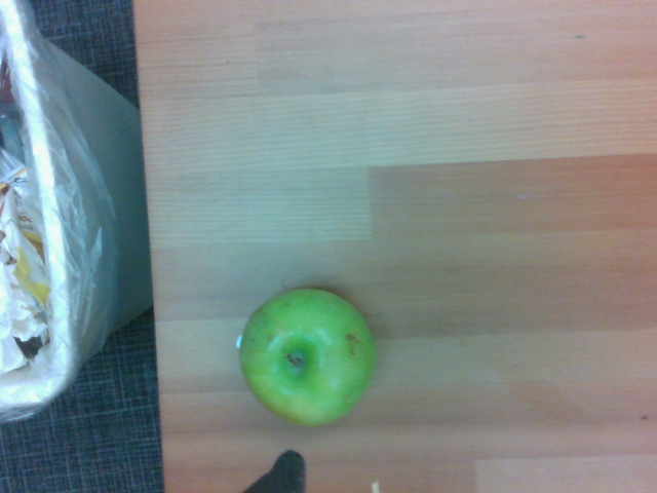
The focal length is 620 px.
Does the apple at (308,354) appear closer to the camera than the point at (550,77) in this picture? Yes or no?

Yes

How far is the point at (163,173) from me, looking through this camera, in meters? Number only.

0.367

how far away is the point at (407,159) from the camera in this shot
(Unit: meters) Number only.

0.365

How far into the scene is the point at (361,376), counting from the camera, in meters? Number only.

0.311

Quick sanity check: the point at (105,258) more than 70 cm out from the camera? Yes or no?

No

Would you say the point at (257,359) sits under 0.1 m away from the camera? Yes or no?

No

